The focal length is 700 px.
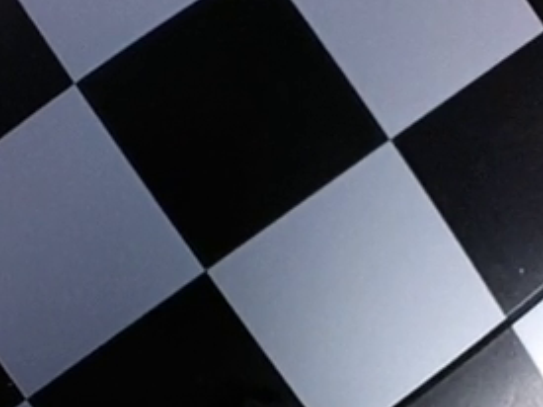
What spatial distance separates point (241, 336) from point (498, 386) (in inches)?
1.55

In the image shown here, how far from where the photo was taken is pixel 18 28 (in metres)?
0.093

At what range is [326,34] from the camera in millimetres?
97

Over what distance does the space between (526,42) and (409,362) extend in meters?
0.051

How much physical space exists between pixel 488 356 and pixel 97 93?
0.222 feet

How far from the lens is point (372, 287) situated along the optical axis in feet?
0.317

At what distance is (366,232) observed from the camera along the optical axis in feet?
0.317

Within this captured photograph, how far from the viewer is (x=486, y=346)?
0.322 feet

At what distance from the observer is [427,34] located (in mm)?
98

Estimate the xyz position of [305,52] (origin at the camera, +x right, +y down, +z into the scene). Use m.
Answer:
(0.005, -0.021, 0.096)

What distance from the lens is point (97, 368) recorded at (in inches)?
3.65

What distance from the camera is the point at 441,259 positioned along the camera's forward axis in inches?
3.85

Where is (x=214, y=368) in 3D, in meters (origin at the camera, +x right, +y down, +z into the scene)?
(-0.008, 0.023, 0.094)

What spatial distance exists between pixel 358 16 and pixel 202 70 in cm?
2.4

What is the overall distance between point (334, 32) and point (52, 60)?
0.040 meters

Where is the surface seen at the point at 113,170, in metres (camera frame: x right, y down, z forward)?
(-0.021, -0.005, 0.094)

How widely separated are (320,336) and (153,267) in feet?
0.082

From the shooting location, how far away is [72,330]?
0.092 meters
